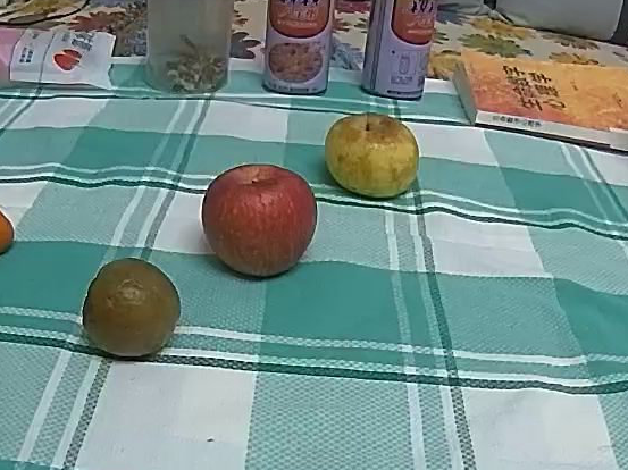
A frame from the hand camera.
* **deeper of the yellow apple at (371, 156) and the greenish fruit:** The yellow apple
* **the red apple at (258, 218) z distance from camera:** 38cm
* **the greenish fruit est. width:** 5cm
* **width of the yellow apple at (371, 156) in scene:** 7cm
